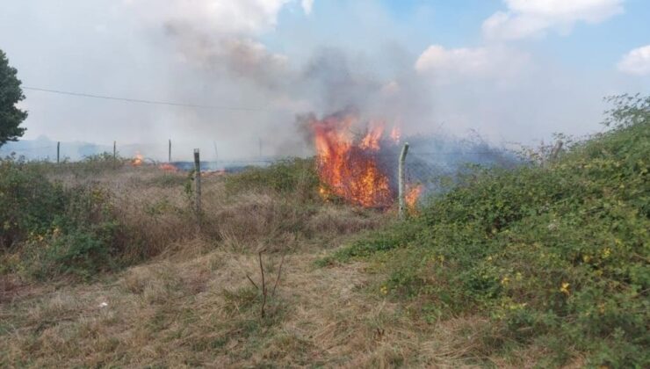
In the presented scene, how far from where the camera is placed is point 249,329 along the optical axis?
11.8 ft

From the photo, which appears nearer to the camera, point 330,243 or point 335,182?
point 330,243

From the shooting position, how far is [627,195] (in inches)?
148

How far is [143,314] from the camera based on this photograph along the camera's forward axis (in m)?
3.89

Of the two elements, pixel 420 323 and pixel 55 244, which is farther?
pixel 55 244

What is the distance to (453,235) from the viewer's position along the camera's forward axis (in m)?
4.36

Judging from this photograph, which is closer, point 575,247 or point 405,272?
point 575,247

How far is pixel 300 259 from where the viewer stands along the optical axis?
5527mm

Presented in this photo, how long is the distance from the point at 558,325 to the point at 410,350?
0.99 m

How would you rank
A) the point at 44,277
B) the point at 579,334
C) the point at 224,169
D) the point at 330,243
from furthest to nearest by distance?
1. the point at 224,169
2. the point at 330,243
3. the point at 44,277
4. the point at 579,334

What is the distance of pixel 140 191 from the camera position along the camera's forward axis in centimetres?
946

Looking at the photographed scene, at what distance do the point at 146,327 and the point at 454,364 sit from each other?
253cm

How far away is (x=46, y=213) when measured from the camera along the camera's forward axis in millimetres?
5910

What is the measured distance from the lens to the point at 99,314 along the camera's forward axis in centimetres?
397

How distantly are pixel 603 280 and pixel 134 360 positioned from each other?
11.0 feet

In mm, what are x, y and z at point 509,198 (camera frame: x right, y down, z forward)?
(2020, 159, 4699)

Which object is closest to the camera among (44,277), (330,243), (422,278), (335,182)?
(422,278)

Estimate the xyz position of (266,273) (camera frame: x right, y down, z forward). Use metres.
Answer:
(-0.67, 1.02, 4.92)

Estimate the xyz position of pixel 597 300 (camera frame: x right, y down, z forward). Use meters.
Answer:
(1.74, 0.74, 2.73)

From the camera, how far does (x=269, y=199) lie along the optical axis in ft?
25.3

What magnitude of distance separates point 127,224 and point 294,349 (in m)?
3.74

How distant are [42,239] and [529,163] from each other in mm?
6649

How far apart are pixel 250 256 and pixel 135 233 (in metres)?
1.70
